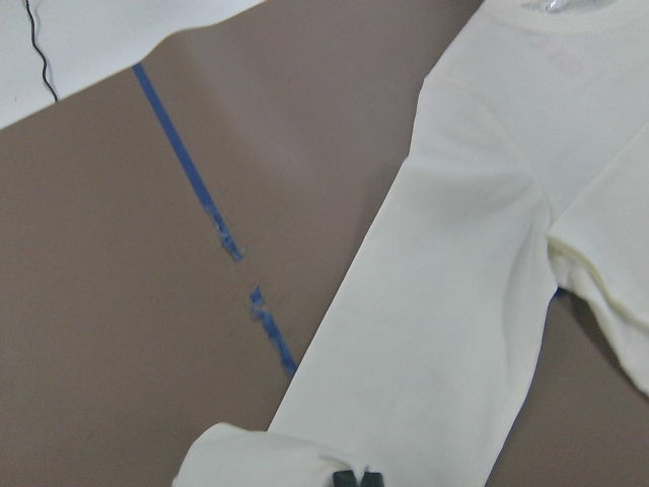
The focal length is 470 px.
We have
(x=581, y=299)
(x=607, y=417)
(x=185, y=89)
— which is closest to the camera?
(x=607, y=417)

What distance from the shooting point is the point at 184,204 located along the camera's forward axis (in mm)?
404

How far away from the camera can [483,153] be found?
39.1cm

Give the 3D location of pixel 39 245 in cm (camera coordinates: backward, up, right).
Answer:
(-40.2, 0.1, -24.4)

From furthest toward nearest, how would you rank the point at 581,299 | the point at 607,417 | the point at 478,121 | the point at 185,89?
the point at 185,89 → the point at 478,121 → the point at 581,299 → the point at 607,417

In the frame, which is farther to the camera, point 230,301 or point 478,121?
point 478,121

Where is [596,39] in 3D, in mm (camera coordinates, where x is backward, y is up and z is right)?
(-433, 191, 251)

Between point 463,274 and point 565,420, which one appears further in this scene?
point 463,274

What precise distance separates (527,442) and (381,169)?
0.228m

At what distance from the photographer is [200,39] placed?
1.612 feet

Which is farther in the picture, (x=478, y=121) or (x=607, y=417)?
(x=478, y=121)

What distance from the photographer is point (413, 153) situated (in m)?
0.400

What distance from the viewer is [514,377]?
1.031ft

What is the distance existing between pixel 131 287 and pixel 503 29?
1.343ft

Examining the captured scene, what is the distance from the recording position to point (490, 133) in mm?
399

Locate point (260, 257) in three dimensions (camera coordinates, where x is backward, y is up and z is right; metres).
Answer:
(-0.374, -0.009, -0.052)

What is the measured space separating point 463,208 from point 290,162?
0.151m

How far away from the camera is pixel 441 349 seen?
32.8 centimetres

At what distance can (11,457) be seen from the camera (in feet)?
1.078

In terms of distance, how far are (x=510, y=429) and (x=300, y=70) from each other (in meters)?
0.356

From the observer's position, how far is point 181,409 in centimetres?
33.0

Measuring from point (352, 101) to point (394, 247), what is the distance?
0.152m

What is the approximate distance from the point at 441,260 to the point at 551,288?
7.8 centimetres
